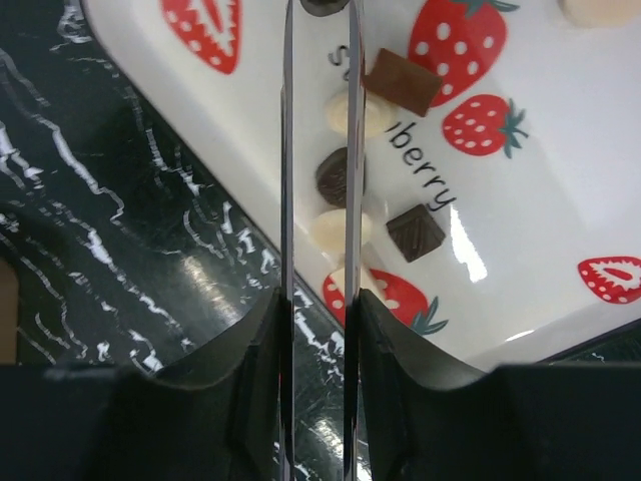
From the lens, the spot at pixel column 182, row 39 is about 21.9 centimeters away.
The spot at pixel column 111, row 89 and the spot at pixel column 182, row 39 are 6.2 centimeters apart.
The distance from the camera to the spot at pixel column 218, row 175 is 23.8 centimeters.
The spot at pixel column 255, row 210 has a depth from the camera of 24.4 centimeters.
The spot at pixel column 491, row 349 lies at roughly 26.3 centimeters from the camera.
The estimated depth of the spot at pixel column 111, row 89 from the camera is 24.4 centimeters.
Looking through the camera, the spot at pixel column 298, row 278 is about 26.2 centimeters away.
